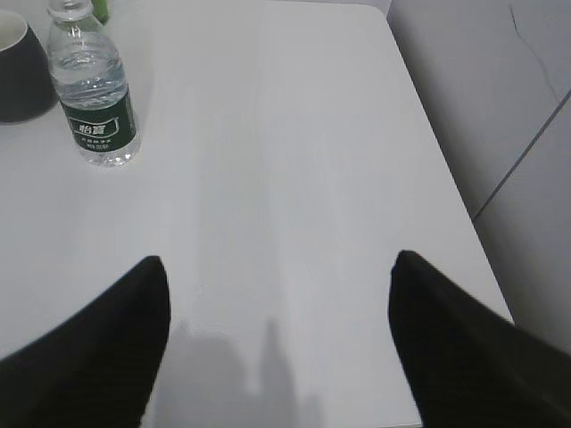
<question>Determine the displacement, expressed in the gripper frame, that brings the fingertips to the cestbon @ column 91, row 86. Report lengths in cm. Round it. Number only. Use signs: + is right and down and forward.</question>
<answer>(-15, -1, +26)</answer>
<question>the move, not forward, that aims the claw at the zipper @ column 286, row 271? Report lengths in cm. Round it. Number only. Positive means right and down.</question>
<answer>No zipper in view</answer>
